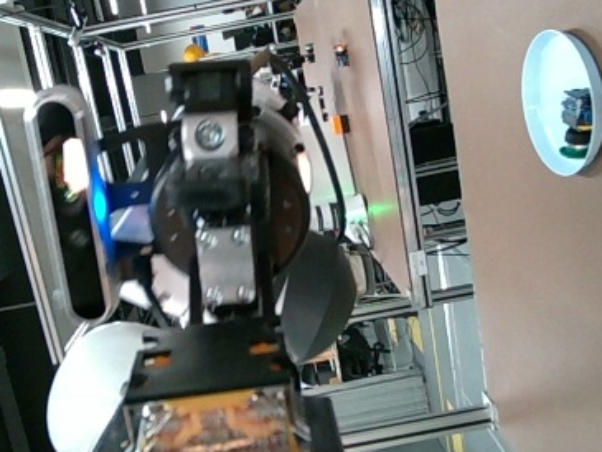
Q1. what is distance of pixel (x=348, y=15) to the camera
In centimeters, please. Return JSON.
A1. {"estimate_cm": 230.9}

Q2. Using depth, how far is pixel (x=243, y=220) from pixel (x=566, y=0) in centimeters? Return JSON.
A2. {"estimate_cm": 69.8}

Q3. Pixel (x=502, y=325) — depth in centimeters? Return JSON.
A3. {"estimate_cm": 124.2}

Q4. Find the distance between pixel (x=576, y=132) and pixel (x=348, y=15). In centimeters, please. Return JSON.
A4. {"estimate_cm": 168.2}

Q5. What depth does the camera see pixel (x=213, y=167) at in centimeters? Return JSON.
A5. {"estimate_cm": 21.5}

